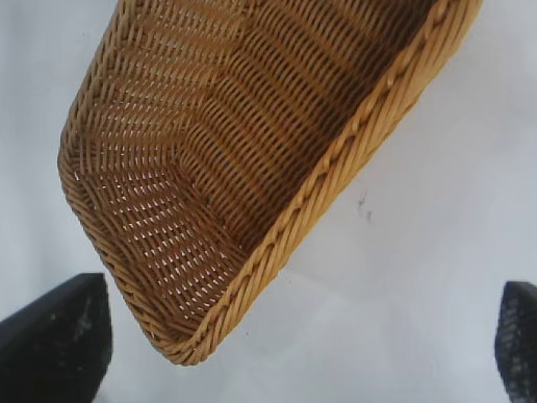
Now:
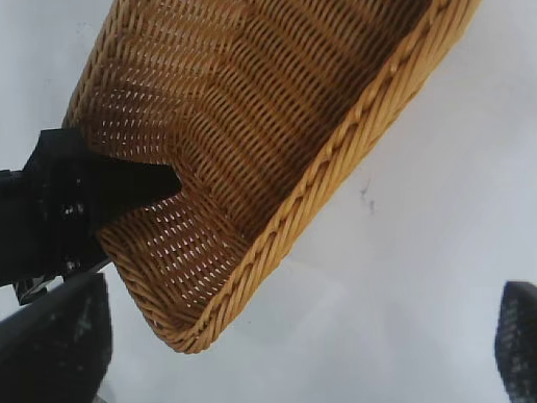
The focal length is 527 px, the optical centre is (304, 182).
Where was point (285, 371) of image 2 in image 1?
[282, 382]
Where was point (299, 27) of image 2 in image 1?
[296, 39]
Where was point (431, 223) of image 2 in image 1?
[428, 234]
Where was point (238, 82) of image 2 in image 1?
[237, 94]
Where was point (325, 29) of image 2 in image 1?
[322, 42]
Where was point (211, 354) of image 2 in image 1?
[208, 365]
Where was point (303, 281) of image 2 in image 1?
[300, 292]
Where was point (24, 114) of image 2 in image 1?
[22, 124]
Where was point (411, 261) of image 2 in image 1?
[408, 272]
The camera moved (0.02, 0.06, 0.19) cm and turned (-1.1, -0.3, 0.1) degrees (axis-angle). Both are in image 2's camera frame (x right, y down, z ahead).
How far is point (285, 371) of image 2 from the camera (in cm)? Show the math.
In image 1: (282, 382)
Lens distortion: small
Corrected for the turn = (282, 382) rotated by (1.1, 0.3, -0.1) degrees = (285, 371)
Shift in x = 285 − 285 = 0 px, too small to triangulate
Depth ≈ 38.4 cm
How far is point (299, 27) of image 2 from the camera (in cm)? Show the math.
In image 1: (296, 39)
Lens distortion: small
Corrected for the turn = (296, 39) rotated by (1.1, 0.3, -0.1) degrees = (298, 28)
Shift in x = 298 − 299 = -1 px, too small to triangulate
Depth ≈ 32.6 cm
